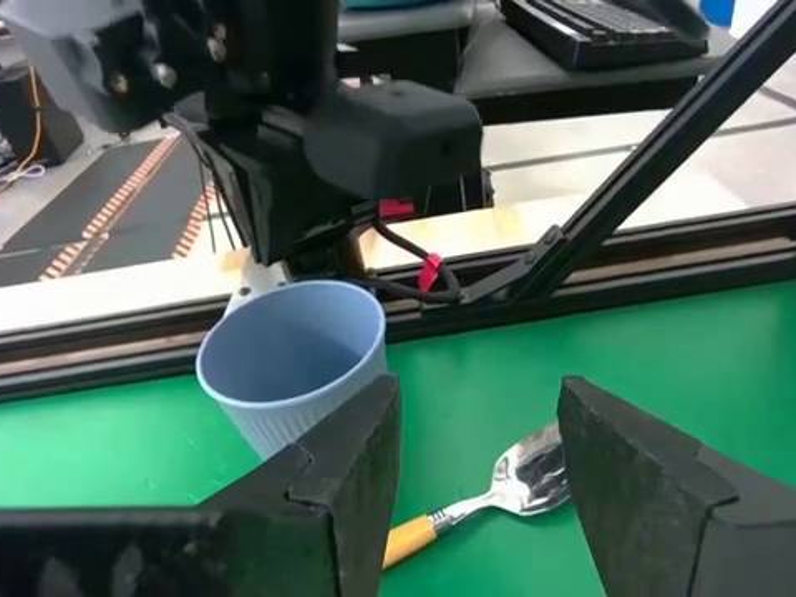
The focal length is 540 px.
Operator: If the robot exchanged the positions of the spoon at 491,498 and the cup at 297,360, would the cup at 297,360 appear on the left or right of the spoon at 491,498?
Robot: right
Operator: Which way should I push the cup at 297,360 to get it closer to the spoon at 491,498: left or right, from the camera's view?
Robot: right
